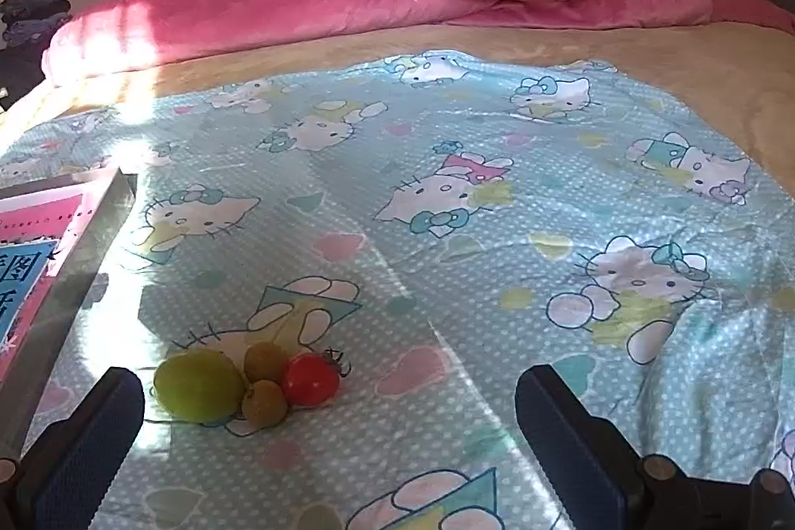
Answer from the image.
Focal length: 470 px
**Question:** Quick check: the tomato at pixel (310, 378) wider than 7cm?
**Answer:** No

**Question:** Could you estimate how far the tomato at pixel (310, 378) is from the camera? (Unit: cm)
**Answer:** Approximately 21.9cm

